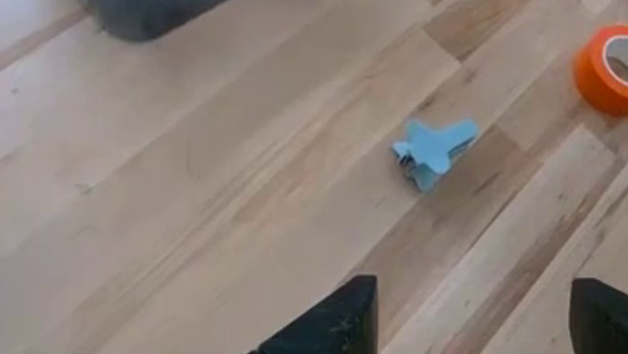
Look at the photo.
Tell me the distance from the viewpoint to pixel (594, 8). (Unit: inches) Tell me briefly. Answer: The camera is separated from pixel (594, 8) by 17in.
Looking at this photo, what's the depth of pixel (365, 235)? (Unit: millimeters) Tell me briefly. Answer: Looking through the camera, pixel (365, 235) is about 352mm away.
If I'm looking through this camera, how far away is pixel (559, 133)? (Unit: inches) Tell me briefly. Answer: In camera coordinates, pixel (559, 133) has a depth of 15in.
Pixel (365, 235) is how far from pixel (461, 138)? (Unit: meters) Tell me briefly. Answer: As the crow flies, pixel (461, 138) to pixel (365, 235) is 0.08m.
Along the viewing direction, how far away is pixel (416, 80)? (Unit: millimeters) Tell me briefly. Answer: Along the camera's viewing axis, pixel (416, 80) is 396mm out.
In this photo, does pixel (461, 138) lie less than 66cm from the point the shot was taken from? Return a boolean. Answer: True
